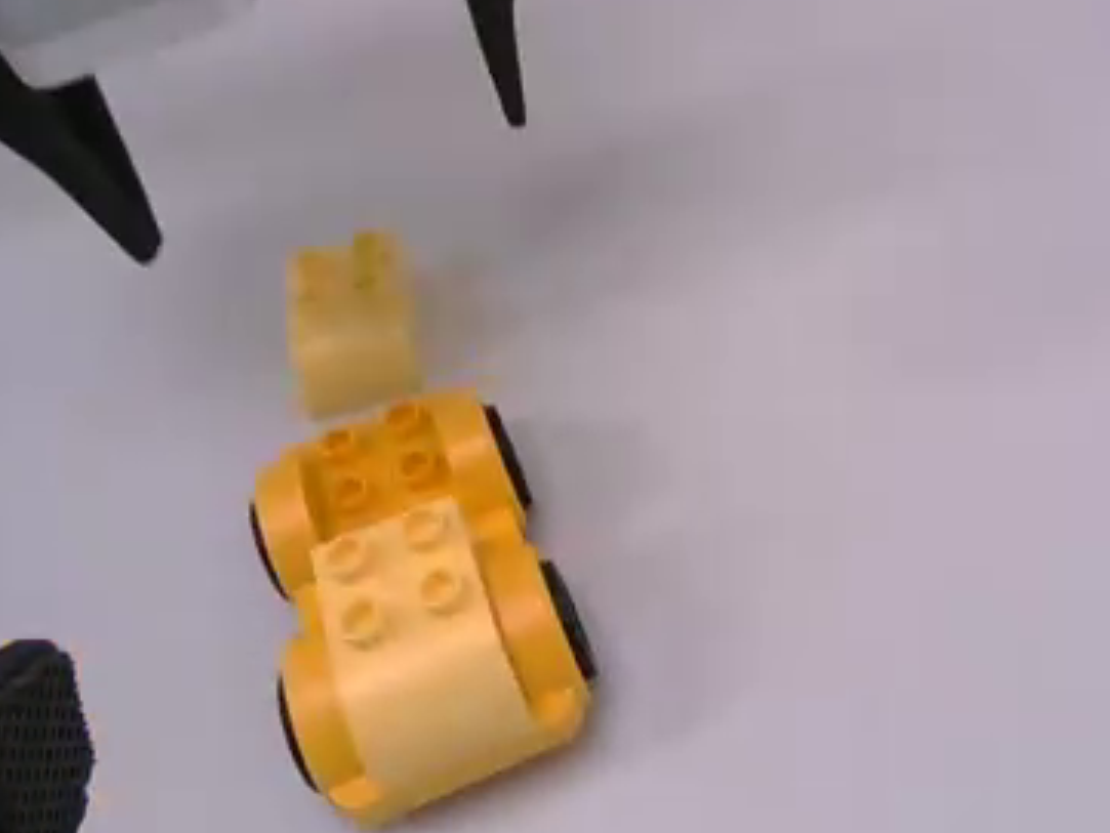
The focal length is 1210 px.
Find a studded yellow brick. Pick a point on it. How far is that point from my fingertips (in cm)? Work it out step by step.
Where the fingertips would meet: at (661, 702), depth ≈ 9.5 cm
Studded yellow brick: at (352, 308), depth ≈ 32.9 cm
Ahead = object depth − fingertip depth = 32.9 − 9.5 = 23.4 cm
Right of the fingertips ≈ -8.2 cm
Down from the fingertips ≈ -2.2 cm
Total distance = √(ahead² + right² + down²) = √(23.4² + (-8.2)² + (-2.2)²) = 24.9 cm
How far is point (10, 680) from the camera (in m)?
0.086
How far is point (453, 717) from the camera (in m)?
0.225
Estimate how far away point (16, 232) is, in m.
0.411
